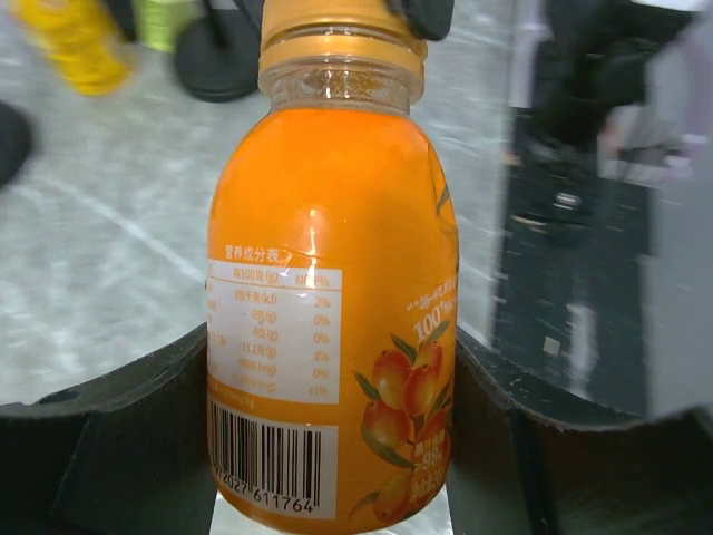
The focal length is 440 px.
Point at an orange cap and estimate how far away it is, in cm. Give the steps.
Position in the image: (404, 50)
Edges: (262, 33), (416, 39)
Size in the image = √((416 - 262)² + (39 - 33)²) = 154 px
True size ≈ 3.5 cm
Distance from the camera = focal length × true size / size in the image = 440 × 3.5 / 154 = 10.0 cm
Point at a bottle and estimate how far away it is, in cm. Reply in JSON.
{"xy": [332, 284], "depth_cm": 8.2}
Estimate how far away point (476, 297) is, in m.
0.344
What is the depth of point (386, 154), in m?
0.088
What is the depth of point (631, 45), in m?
0.271
